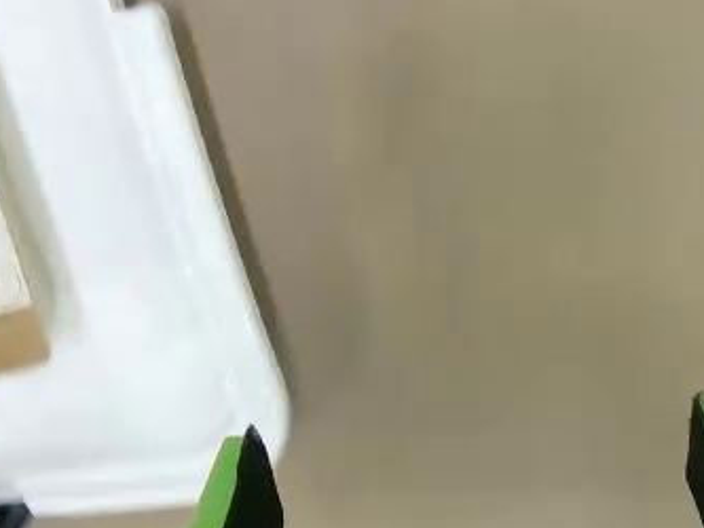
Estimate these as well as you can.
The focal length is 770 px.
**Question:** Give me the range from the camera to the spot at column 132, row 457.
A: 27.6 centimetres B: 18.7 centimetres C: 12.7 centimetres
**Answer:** A: 27.6 centimetres

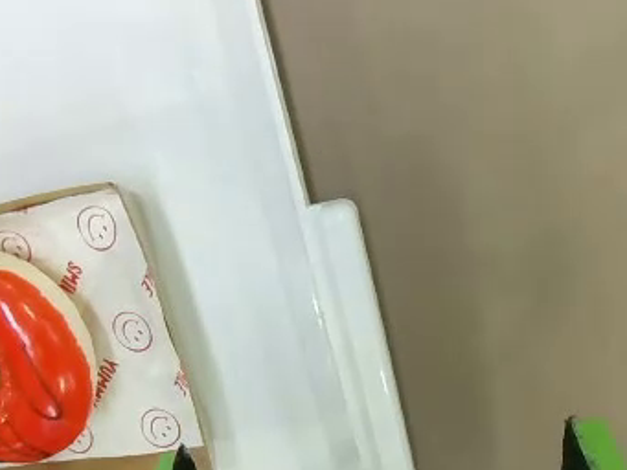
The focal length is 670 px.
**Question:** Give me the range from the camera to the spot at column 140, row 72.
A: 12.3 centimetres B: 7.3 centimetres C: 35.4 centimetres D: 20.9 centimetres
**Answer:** D: 20.9 centimetres

